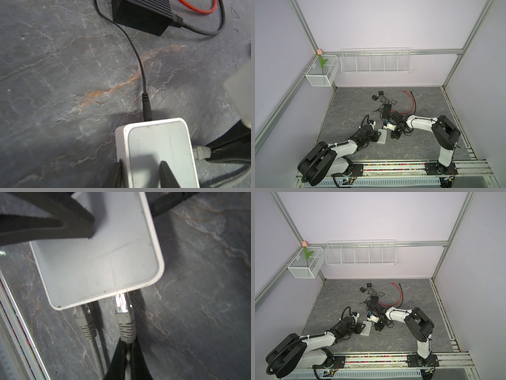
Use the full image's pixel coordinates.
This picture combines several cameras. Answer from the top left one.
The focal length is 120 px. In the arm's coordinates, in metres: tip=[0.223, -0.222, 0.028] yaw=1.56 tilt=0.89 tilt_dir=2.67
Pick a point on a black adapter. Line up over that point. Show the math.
Black adapter: pixel (142, 13)
Spot straight below the gripper: (137, 170)
Error right in the picture ≈ 0.003 m
Error up in the picture ≈ 0.144 m
Picture right, in the arm's axes = (cos(yaw), sin(yaw)) = (cos(1.56), sin(1.56)) = (0.011, 1.000)
Picture up, in the arm's axes = (-sin(yaw), cos(yaw)) = (-1.000, 0.011)
Move = error right × picture right + error up × picture up = 0.003 × (0.011, 1.000) + 0.144 × (-1.000, 0.011) = (-0.144, 0.005) m
New position = tip + move = (0.223, -0.222) + (-0.144, 0.005) = (0.079, -0.217) m
Length of the move = √((-0.144)² + 0.005²) = 0.144 m
Lined up before moving (within 0.02 m)? 0.144 ≥ 0.02, so no
